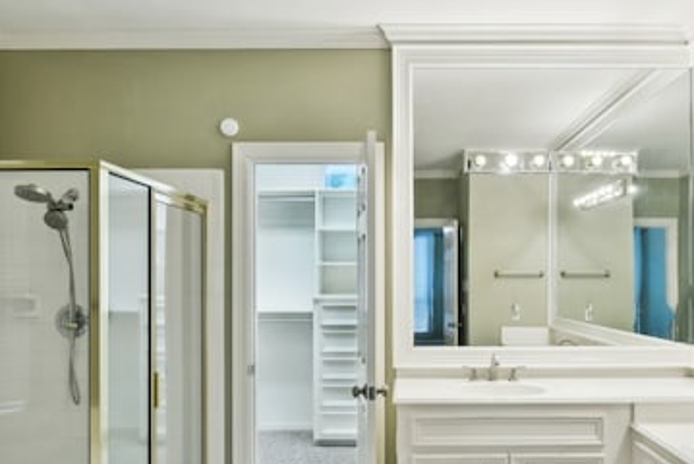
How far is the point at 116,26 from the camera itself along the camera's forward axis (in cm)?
299

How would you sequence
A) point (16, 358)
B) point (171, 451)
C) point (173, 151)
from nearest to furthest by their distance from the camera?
1. point (16, 358)
2. point (171, 451)
3. point (173, 151)

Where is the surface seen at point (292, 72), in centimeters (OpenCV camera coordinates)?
(-26, -81, 296)

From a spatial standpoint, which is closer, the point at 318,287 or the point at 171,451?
the point at 171,451

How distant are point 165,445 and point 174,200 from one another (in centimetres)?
110

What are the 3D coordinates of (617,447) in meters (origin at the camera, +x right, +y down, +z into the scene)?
(1.15, 0.91, 2.06)

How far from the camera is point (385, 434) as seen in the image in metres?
2.67

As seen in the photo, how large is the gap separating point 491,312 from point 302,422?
269cm

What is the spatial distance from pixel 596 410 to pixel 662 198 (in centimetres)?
122

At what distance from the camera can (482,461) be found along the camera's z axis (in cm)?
210

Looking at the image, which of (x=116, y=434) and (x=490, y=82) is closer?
(x=116, y=434)

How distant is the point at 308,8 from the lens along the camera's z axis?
271 centimetres

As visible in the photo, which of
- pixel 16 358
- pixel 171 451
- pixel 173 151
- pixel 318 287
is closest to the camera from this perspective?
pixel 16 358

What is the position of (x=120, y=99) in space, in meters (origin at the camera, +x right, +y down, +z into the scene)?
(-1.16, -0.67, 3.05)

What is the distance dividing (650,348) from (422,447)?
4.48 feet

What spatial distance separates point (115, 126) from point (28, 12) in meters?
0.61

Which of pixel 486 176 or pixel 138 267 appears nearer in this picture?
pixel 138 267

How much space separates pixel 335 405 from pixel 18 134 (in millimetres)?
2805

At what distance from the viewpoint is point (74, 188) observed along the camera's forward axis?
6.35ft

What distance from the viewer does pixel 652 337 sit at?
2584 millimetres

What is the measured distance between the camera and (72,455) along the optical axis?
185cm

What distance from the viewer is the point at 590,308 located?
2.65m

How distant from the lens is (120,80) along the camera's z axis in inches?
120
